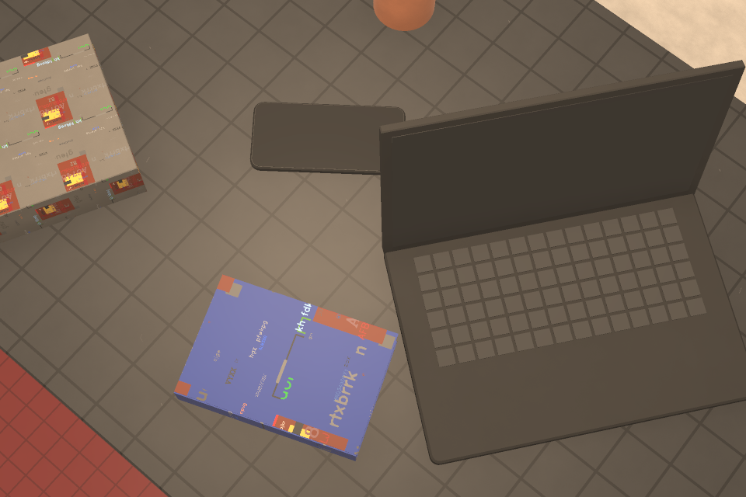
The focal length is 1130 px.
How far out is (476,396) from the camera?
1046mm

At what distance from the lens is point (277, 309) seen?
105.4 centimetres

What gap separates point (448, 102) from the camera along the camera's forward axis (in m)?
1.164

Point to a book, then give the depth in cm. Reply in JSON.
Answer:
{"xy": [287, 366], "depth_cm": 103.6}

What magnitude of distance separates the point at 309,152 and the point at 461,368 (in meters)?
0.267

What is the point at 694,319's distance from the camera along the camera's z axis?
3.530 feet

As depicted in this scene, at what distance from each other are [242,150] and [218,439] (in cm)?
29.4

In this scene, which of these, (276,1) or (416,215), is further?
(276,1)

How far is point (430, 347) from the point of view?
1061mm

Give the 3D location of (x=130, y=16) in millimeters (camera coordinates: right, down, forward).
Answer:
(-257, -245, 1191)

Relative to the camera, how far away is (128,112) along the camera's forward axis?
1152mm

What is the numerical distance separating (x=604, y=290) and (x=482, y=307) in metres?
0.120

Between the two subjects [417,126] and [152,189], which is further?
[152,189]

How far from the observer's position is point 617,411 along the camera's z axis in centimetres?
104.4

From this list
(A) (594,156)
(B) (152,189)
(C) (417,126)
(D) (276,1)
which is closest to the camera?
(C) (417,126)

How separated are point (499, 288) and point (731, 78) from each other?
28.7 centimetres

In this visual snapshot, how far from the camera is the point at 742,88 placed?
1.607 metres

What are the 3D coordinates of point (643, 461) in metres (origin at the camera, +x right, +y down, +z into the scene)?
(0.250, 0.197, 1.040)
